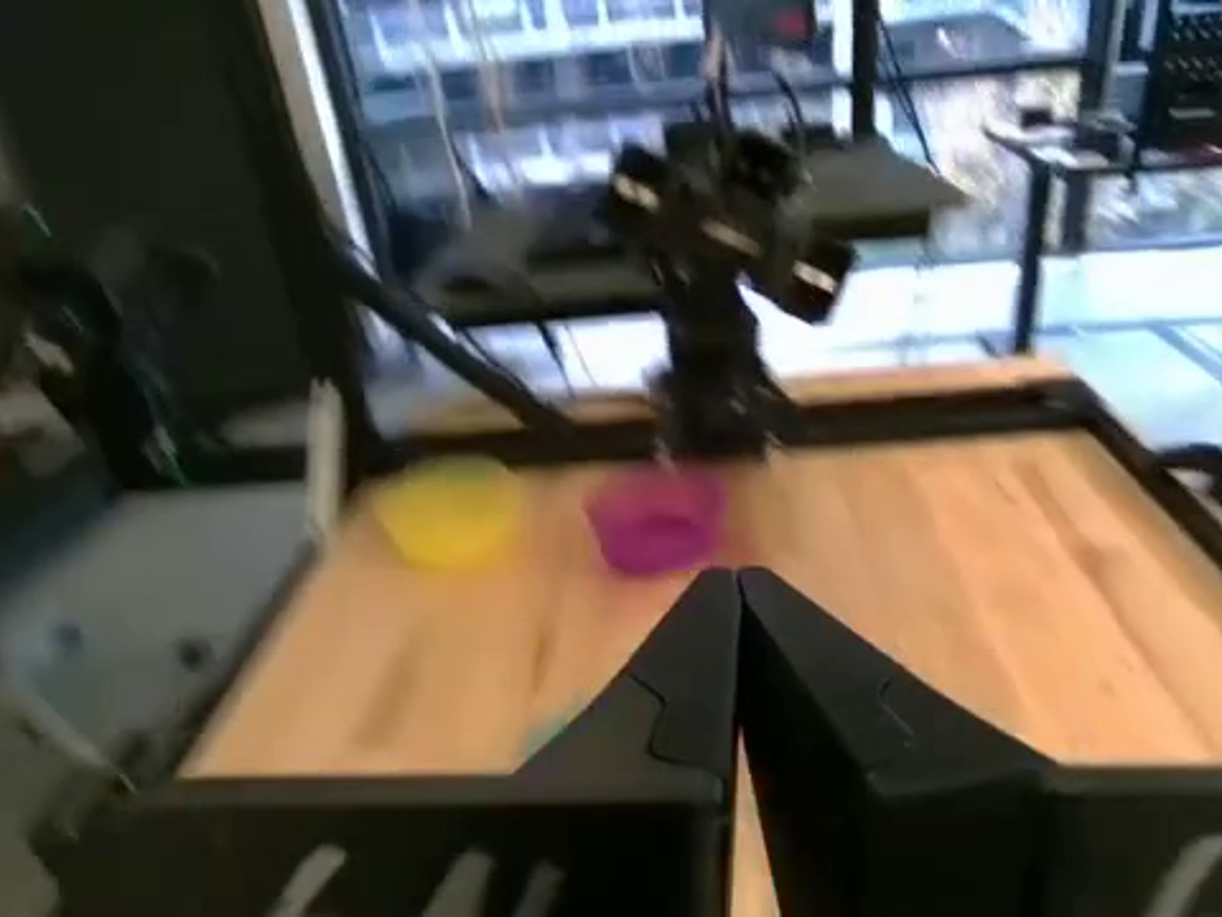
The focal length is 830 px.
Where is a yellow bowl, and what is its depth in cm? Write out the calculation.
Pixel: (454, 500)
Edge pixels: (378, 513), (520, 513)
Size in pixels = 520 - 378 = 142 px
Physical size ≈ 13.0 cm
Distance = focal length · physical size / size in pixels = 830 · 13.0 / 142 = 76.0 cm
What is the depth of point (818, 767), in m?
0.067
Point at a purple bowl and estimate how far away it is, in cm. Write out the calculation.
Pixel: (658, 508)
Edge pixels: (591, 522), (721, 522)
Size in pixels = 721 - 591 = 130 px
Physical size ≈ 10.9 cm
Distance = focal length · physical size / size in pixels = 830 · 10.9 / 130 = 69.6 cm
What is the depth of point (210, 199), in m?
2.752
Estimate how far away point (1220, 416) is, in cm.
263.8
